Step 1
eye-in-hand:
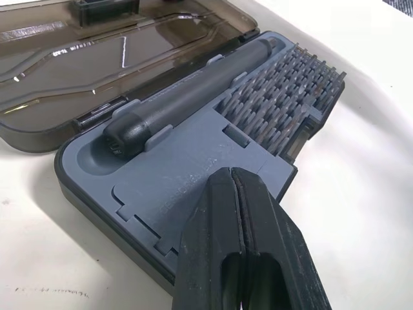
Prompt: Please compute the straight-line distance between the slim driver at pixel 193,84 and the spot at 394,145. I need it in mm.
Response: As the crow flies, the slim driver at pixel 193,84 to the spot at 394,145 is 173 mm.

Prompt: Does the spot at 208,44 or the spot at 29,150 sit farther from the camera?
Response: Of the spot at 208,44 and the spot at 29,150, the more remote from the camera is the spot at 208,44.

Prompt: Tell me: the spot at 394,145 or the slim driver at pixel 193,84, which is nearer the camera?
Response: In the depth comparison of the spot at 394,145 and the slim driver at pixel 193,84, the closer one is the slim driver at pixel 193,84.

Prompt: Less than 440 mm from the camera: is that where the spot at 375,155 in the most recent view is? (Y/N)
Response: Y

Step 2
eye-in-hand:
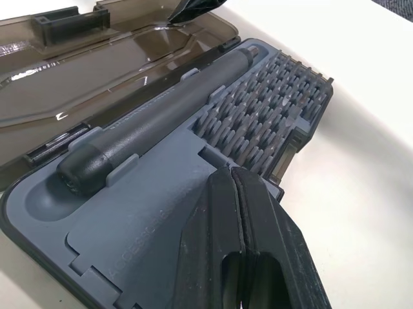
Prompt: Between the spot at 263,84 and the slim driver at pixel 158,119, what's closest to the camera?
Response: Out of the spot at 263,84 and the slim driver at pixel 158,119, closest to the camera is the slim driver at pixel 158,119.

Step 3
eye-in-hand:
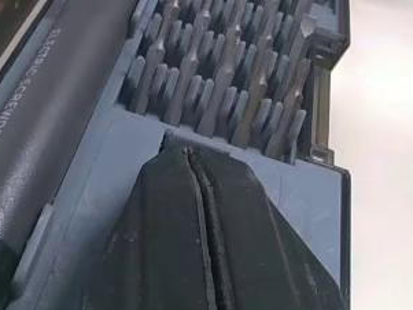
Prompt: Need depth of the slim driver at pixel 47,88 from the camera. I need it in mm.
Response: In camera coordinates, the slim driver at pixel 47,88 has a depth of 102 mm.

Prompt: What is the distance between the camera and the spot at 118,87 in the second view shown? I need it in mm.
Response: The spot at 118,87 in the second view shown appears at a camera distance of 134 mm.

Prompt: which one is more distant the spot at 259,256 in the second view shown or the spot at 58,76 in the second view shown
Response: Out of the spot at 259,256 in the second view shown and the spot at 58,76 in the second view shown, the one further from the camera is the spot at 58,76 in the second view shown.

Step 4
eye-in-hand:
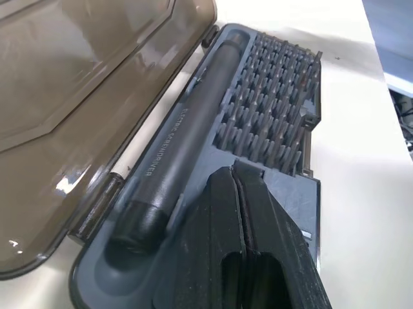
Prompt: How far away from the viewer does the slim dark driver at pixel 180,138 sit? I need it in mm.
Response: The slim dark driver at pixel 180,138 lies at roughly 108 mm from the camera.

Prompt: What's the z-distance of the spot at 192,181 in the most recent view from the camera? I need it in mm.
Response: The scene depth at the spot at 192,181 in the most recent view is 103 mm.

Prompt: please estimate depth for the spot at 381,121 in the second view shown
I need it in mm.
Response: The distance between the camera and the spot at 381,121 in the second view shown comes out to 200 mm.

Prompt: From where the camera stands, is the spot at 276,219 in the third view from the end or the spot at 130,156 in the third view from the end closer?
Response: Depth-wise, of the spot at 276,219 in the third view from the end and the spot at 130,156 in the third view from the end, the nearer is the spot at 276,219 in the third view from the end.

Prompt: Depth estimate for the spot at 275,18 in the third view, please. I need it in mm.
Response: The scene depth at the spot at 275,18 in the third view is 135 mm.

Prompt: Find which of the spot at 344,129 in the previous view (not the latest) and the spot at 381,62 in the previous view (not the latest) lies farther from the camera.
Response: Seen from the camera, of the spot at 344,129 in the previous view (not the latest) and the spot at 381,62 in the previous view (not the latest) the further one is the spot at 381,62 in the previous view (not the latest).

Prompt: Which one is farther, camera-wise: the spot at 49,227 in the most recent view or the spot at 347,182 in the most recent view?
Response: Between the spot at 49,227 in the most recent view and the spot at 347,182 in the most recent view, the greater distance from the camera belongs to the spot at 347,182 in the most recent view.

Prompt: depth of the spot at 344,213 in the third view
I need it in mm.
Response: The distance from the camera to the spot at 344,213 in the third view is 110 mm.

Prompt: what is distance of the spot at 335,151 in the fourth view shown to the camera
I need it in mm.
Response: In camera coordinates, the spot at 335,151 in the fourth view shown has a depth of 140 mm.

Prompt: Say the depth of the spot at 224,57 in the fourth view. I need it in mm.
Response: From the lens, the spot at 224,57 in the fourth view is about 147 mm away.

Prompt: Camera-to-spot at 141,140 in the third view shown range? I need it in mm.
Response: The spot at 141,140 in the third view shown has a depth from the camera of 106 mm.

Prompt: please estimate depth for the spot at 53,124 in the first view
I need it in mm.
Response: From where the picture was taken, the spot at 53,124 in the first view is about 109 mm away.

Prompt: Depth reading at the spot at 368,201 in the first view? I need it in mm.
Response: The spot at 368,201 in the first view lies at roughly 149 mm from the camera.

